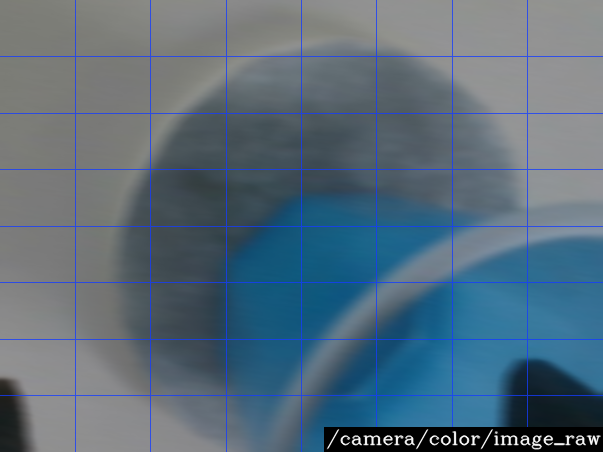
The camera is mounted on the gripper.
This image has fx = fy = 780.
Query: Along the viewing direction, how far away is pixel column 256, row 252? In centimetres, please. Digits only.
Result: 17.5
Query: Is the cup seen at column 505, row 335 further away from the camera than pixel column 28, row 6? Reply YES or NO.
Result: YES.
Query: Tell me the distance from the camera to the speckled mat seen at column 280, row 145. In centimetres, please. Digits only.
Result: 17.7
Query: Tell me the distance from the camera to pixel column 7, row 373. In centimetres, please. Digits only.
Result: 16.0
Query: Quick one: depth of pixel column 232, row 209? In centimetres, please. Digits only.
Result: 17.4
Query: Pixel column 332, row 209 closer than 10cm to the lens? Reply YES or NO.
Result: NO.
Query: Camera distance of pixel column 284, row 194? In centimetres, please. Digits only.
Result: 17.9
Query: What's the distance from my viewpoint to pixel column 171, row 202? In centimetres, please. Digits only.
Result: 16.8
